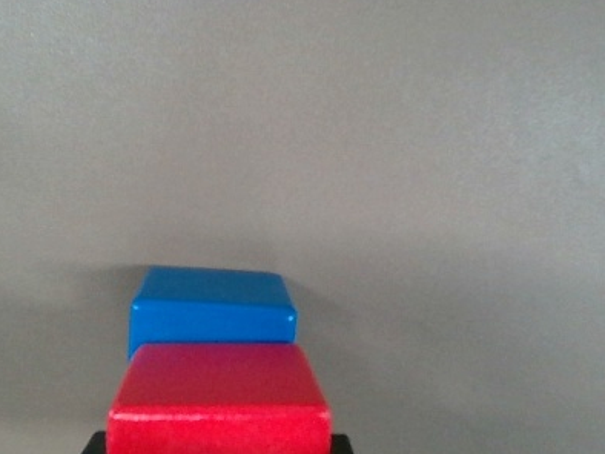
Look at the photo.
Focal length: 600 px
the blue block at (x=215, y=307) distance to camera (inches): 6.8
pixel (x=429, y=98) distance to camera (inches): 8.6
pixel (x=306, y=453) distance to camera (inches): 5.1
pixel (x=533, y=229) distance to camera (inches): 9.1
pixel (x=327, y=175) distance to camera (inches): 8.5
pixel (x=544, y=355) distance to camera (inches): 9.4
